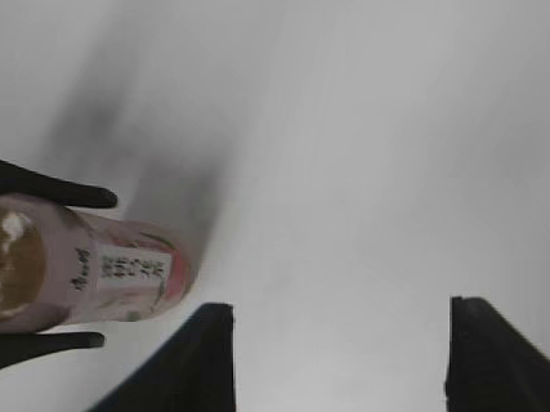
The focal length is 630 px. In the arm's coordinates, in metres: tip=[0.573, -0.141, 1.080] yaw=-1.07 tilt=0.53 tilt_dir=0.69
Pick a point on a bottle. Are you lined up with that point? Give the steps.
Bottle: at (63, 268)
Going straight down, the gripper lands at: (384, 295)
Gap right in the picture: about -0.139 m
Gap up in the picture: about 0.018 m
Picture right, in the arm's axes = (cos(yaw), sin(yaw)) = (cos(-1.07), sin(-1.07)) = (0.480, -0.877)
Picture up, in the arm's axes = (-sin(yaw), cos(yaw)) = (0.877, 0.480)
Move = gap right * picture right + gap up * picture up = -0.139 * (0.480, -0.877) + 0.018 * (0.877, 0.480) = (-0.051, 0.131) m
Goal = tip + move = (0.573, -0.141) + (-0.051, 0.131) = (0.522, -0.010) m
Length of the move = sqrt((-0.051)^2 + 0.131^2) = 0.141 m
Lined up (within 0.02 m)? 0.141 >= 0.02, so no
